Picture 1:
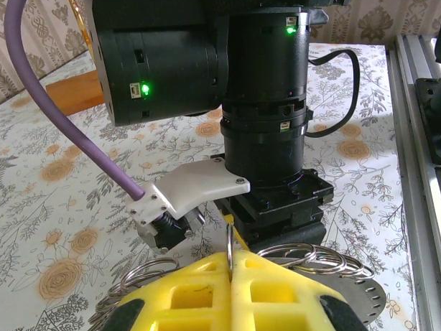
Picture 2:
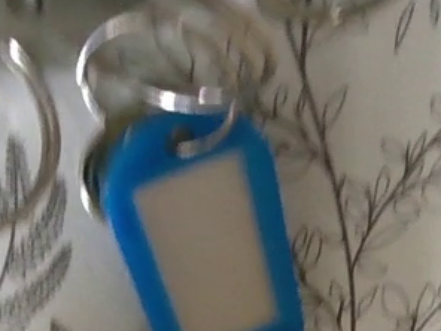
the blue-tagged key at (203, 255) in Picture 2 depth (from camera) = 3 inches
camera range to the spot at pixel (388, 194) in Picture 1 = 12 inches
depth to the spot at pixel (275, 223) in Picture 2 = 3 inches
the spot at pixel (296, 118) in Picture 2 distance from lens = 3 inches
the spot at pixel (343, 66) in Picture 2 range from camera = 3 inches
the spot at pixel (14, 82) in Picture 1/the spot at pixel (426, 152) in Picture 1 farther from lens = the spot at pixel (14, 82) in Picture 1
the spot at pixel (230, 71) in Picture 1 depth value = 6 inches
